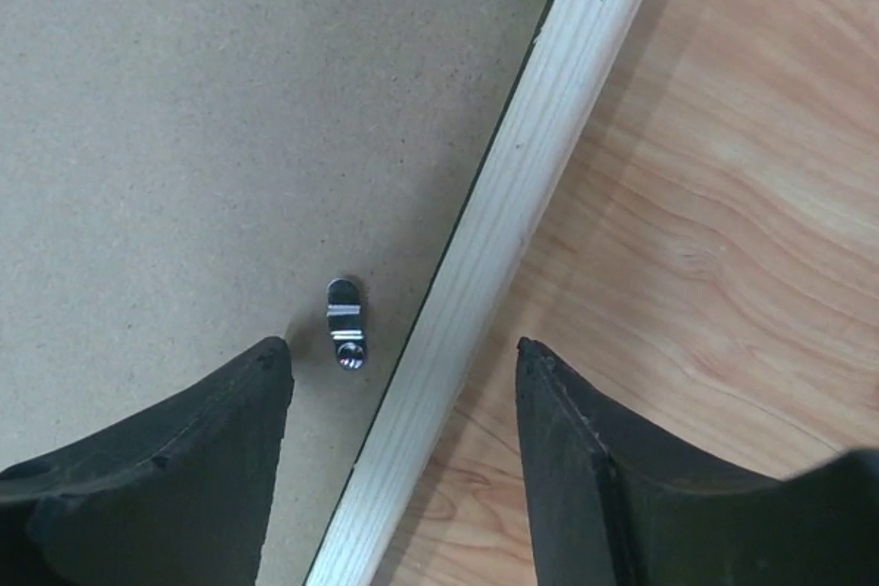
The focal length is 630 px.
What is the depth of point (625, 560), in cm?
6.6
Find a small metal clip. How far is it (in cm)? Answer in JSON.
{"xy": [346, 329], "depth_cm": 15.3}
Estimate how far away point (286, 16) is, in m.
0.138
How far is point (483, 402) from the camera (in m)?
0.162
